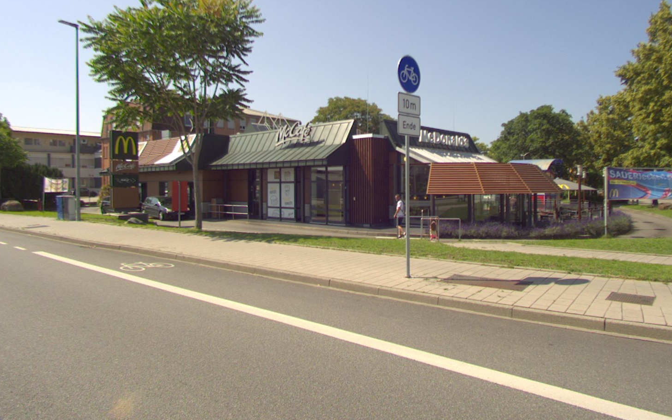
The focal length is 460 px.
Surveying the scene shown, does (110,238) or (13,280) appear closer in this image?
(13,280)

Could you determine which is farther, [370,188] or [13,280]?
[370,188]

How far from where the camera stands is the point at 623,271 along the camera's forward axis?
24.1 ft

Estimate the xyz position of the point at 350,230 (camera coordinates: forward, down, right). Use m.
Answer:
(22.29, 0.94, 0.73)

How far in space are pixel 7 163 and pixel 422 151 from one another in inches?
1469

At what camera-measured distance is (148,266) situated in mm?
9796

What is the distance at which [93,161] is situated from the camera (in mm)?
80009

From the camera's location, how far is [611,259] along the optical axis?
27.2 feet

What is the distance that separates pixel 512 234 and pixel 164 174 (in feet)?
79.7

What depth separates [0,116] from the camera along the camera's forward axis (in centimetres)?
5512

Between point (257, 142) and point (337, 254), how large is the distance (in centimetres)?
1944

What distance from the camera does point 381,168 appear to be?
2286 centimetres

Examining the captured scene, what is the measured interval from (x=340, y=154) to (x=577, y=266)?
53.0 feet

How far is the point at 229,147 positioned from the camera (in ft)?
99.1

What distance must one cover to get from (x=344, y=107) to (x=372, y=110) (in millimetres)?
4651

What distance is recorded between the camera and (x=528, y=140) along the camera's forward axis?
159 feet

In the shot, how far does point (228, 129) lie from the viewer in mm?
69803

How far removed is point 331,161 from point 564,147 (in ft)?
107

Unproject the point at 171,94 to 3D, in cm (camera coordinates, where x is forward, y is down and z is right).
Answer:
(1867, -459, -668)

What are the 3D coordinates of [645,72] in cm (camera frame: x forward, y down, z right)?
(1990, -594, 1383)

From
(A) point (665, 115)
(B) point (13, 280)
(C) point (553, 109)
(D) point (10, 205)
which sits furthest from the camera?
(C) point (553, 109)

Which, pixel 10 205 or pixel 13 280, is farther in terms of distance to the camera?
pixel 10 205

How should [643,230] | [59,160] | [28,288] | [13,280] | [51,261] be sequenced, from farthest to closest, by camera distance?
[59,160], [643,230], [51,261], [13,280], [28,288]
